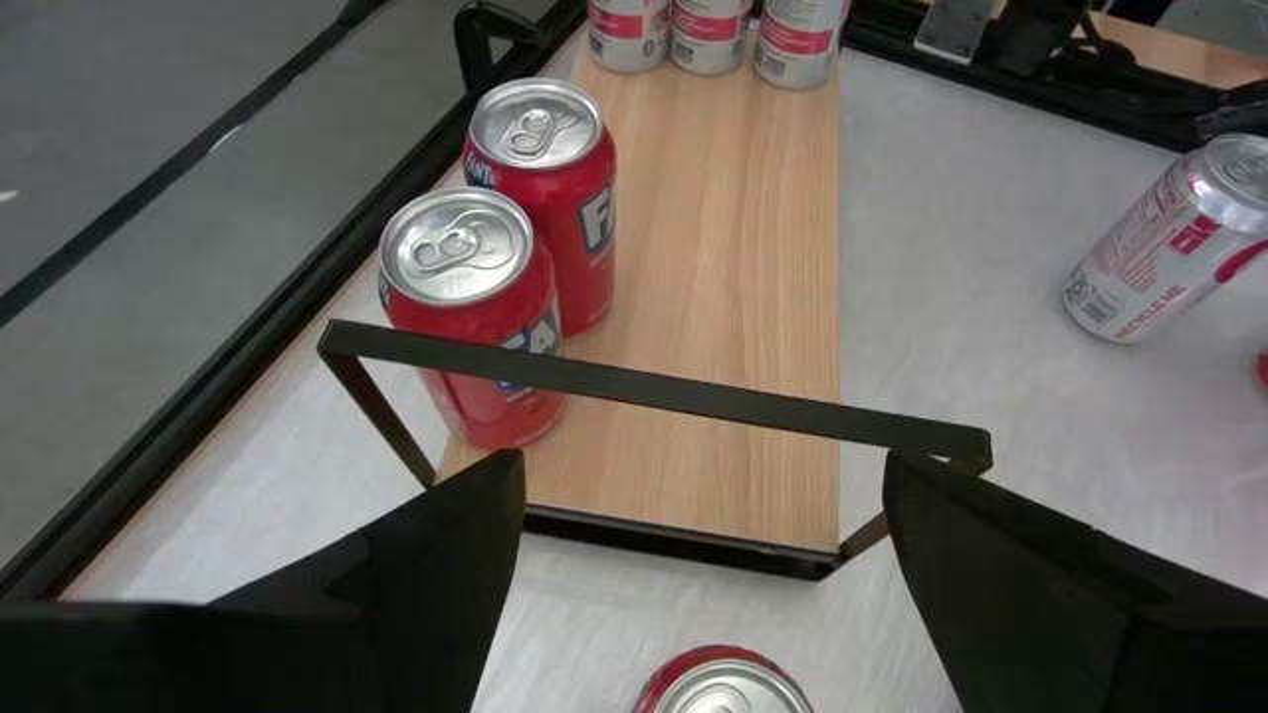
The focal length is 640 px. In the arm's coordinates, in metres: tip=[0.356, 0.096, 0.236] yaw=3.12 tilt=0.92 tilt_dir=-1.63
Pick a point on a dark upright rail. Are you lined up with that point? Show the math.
Dark upright rail: at (654, 397)
Spot straight below the gripper: (638, 669)
Offset right in the picture ~ -0.004 m
Offset up in the picture ~ 0.048 m
Picture right, in the arm's axes = (cos(yaw), sin(yaw)) = (cos(3.12), sin(3.12)) = (-1.000, 0.022)
Picture up, in the arm's axes = (-sin(yaw), cos(yaw)) = (-0.022, -1.000)
Move = offset right * picture right + offset up * picture up = -0.004 * (-1.000, 0.022) + 0.048 * (-0.022, -1.000) = (0.003, -0.048) m
Goal = tip + move = (0.356, 0.096) + (0.003, -0.048) = (0.359, 0.048) m
Length of the move = sqrt(0.003**2 + (-0.048)**2) = 0.048 m
Lined up (within 0.02 m)? 0.048 >= 0.02, so no
